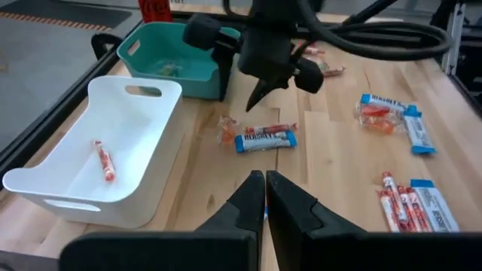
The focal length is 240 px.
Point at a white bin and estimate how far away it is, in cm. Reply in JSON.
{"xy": [131, 120], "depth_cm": 39.7}
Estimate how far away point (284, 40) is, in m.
0.271
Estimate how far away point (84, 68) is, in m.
2.017
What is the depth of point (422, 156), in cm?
37.2
